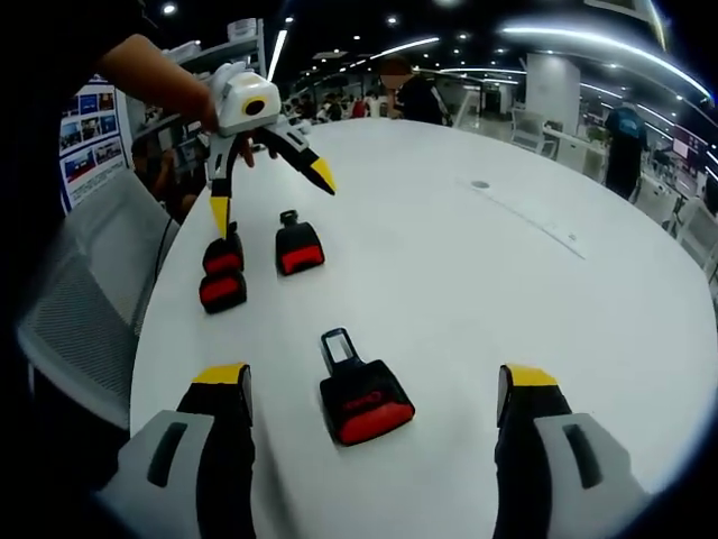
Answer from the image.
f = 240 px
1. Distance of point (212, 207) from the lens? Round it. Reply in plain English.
About 22 cm.
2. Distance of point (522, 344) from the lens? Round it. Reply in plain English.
About 16 cm.
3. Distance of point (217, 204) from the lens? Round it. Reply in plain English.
About 22 cm.
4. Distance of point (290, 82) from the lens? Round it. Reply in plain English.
About 469 cm.
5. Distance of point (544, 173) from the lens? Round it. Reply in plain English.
About 52 cm.
